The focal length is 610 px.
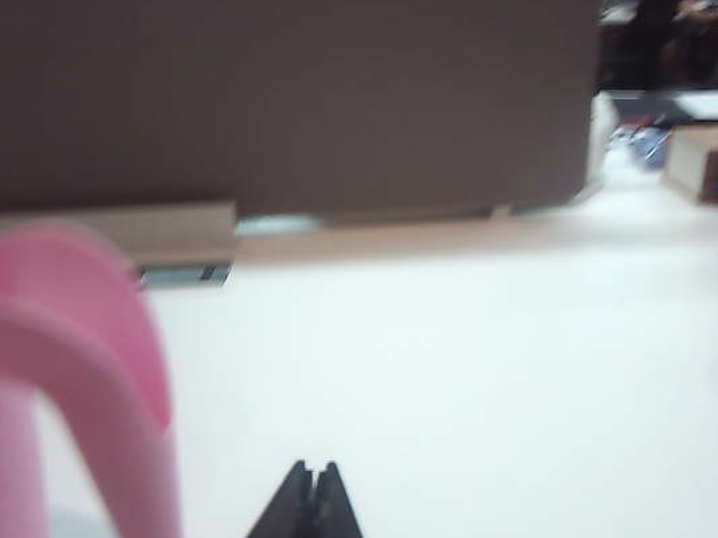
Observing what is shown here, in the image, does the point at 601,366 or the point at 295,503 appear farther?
the point at 601,366

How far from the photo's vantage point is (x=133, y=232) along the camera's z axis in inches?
28.29

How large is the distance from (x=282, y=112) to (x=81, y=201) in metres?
0.266

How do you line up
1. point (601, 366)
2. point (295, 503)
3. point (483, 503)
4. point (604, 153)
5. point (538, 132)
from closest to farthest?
point (295, 503), point (483, 503), point (601, 366), point (538, 132), point (604, 153)

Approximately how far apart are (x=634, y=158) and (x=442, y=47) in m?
0.478

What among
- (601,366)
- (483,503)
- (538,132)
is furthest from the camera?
(538,132)

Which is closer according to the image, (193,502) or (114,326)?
(114,326)

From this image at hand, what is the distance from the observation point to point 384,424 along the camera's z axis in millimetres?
425

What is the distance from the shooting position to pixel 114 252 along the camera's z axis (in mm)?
727

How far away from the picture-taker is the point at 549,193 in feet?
2.456

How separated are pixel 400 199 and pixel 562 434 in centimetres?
40.0

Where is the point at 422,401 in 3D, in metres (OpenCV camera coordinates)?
(0.046, 0.097, 0.446)

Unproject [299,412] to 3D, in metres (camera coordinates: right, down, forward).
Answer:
(-0.042, 0.103, 0.442)

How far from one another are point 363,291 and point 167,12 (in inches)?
14.04

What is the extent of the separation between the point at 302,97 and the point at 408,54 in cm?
12.7

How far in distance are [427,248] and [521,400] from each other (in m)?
0.281

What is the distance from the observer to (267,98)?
68.3 centimetres

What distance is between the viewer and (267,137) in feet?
2.309

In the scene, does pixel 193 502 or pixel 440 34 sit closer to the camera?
pixel 193 502

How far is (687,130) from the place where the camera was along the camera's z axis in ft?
2.724

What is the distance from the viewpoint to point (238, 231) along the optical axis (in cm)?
77.0

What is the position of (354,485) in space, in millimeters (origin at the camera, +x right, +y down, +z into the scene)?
(-2, 132, 377)

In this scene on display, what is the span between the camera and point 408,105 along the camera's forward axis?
2.266 ft
